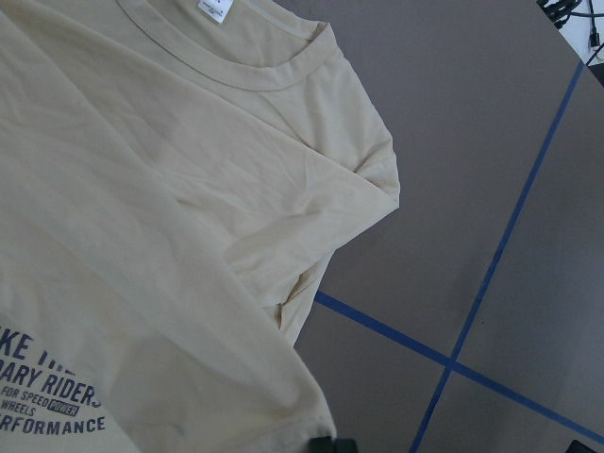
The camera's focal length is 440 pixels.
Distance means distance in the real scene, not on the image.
Input: Compute the norm of the vector from the spot at (74, 15) to the spot at (399, 154).
Output: around 28.8 centimetres
Input: Is the spot at (399, 154) less than 20 centimetres away from where the picture was taken? Write 1 for yes and 0 for no.
Output: 0
Input: Depth estimate for the spot at (382, 426), please.
Output: around 44.4 centimetres
Input: What is the depth value of the spot at (489, 56)?
Output: around 46.7 centimetres
Input: Is the spot at (43, 141) farther from the camera than the spot at (74, 15)? Write 1 for yes and 0 for no.
Output: 0
Input: Please give distance of the spot at (43, 141) from the spot at (390, 26).
Output: around 31.5 centimetres
